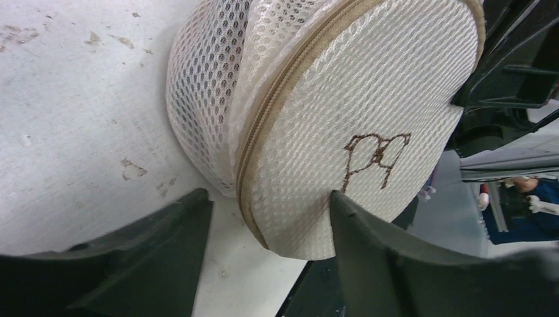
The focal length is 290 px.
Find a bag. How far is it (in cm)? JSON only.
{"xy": [313, 84], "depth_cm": 10.9}
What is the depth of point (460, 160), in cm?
69.1
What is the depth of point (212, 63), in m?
0.139
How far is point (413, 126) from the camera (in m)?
0.163
